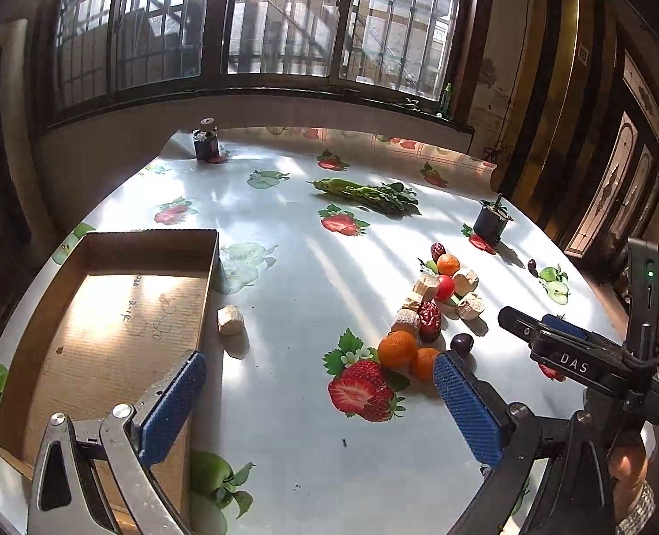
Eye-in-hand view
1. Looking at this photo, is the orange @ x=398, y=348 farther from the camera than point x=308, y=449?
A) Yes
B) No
A
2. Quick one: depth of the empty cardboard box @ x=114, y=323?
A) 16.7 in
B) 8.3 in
B
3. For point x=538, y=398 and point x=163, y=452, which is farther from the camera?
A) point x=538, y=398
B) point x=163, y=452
A
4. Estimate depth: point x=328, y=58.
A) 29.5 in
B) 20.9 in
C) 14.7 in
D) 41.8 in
D
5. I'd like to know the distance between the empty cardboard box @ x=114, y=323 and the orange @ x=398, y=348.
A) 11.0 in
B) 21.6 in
A
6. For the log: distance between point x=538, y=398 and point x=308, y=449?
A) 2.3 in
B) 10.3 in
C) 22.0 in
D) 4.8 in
B
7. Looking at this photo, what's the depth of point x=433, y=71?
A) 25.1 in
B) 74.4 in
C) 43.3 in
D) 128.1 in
C
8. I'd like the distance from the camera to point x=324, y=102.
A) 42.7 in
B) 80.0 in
A
